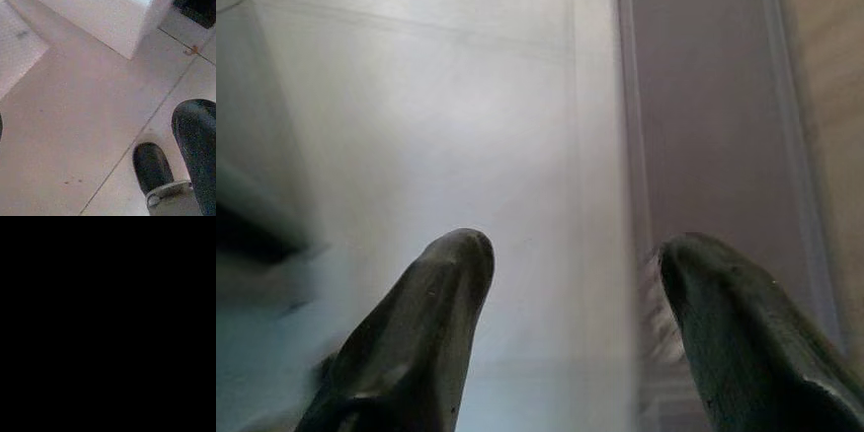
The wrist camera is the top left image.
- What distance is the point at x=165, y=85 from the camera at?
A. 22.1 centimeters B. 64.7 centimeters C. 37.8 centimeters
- B.
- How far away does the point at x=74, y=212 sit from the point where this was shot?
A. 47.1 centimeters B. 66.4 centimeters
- B.
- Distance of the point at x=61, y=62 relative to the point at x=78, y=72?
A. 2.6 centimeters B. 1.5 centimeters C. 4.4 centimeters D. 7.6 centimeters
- C.
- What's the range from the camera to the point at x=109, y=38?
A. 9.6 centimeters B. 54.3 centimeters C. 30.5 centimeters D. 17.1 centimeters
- B.
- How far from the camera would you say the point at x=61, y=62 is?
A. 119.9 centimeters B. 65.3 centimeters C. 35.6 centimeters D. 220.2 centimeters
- B.
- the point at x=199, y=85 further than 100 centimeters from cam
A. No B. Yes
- A.
